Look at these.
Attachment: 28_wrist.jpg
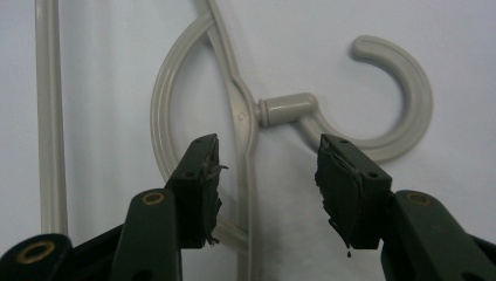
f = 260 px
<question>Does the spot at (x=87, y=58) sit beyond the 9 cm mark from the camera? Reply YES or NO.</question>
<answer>YES</answer>
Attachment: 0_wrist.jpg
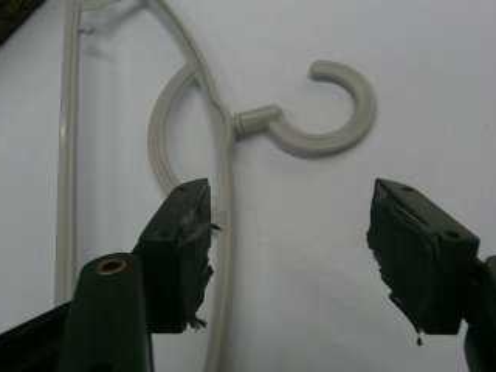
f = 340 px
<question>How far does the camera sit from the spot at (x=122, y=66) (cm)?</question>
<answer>25.5</answer>
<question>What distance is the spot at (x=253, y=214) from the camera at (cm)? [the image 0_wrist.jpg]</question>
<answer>18.4</answer>
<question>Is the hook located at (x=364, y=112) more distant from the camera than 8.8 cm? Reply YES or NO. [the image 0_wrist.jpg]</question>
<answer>YES</answer>
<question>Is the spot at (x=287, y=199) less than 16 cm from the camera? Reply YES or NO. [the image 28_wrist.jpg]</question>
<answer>YES</answer>
